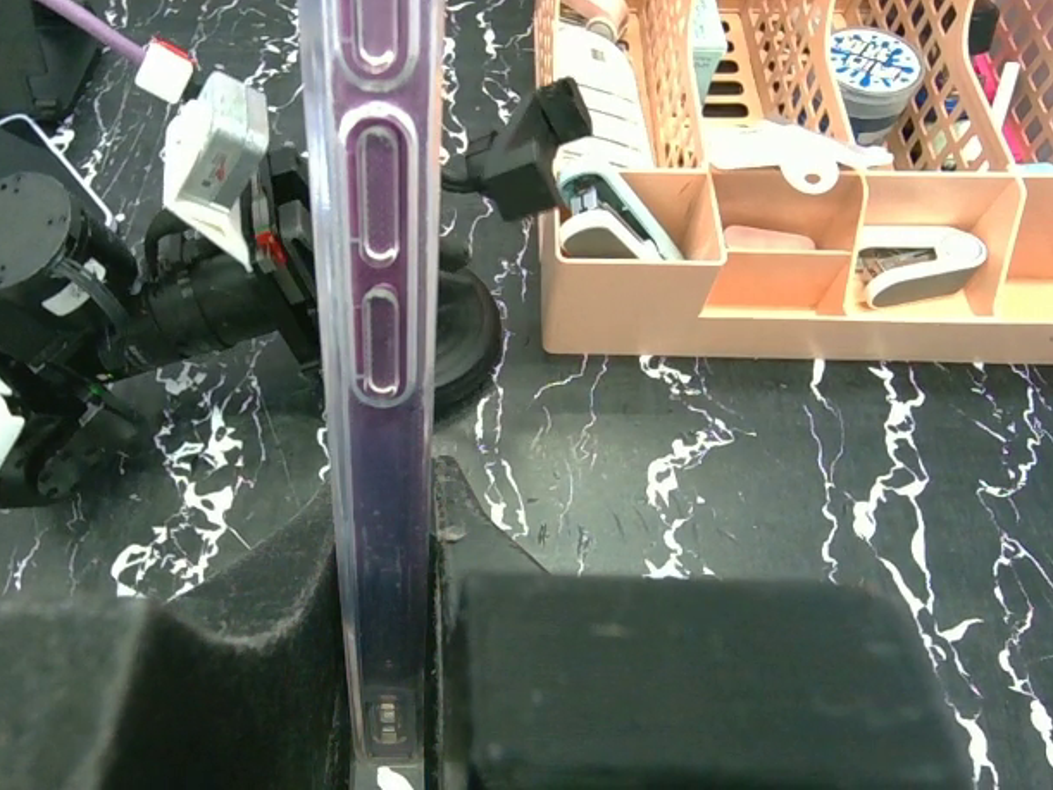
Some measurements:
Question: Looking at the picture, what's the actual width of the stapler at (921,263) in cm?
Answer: Close to 4.0 centimetres.

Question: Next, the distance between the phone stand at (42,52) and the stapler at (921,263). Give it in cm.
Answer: Close to 59.1 centimetres.

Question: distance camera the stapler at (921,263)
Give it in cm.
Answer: Around 41.1 centimetres.

